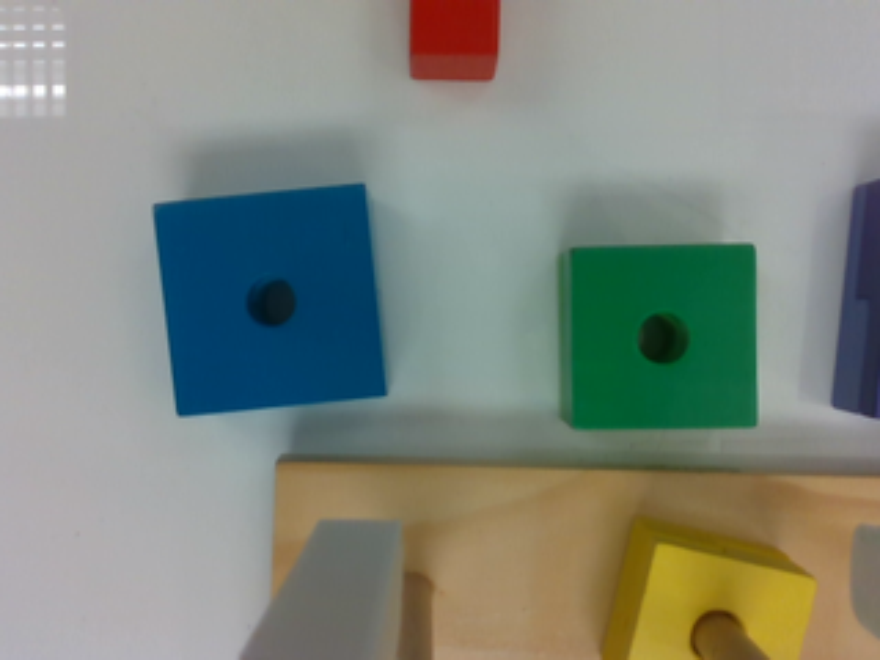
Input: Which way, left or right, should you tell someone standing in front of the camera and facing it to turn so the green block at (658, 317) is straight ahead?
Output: left
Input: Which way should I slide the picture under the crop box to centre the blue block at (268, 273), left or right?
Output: right
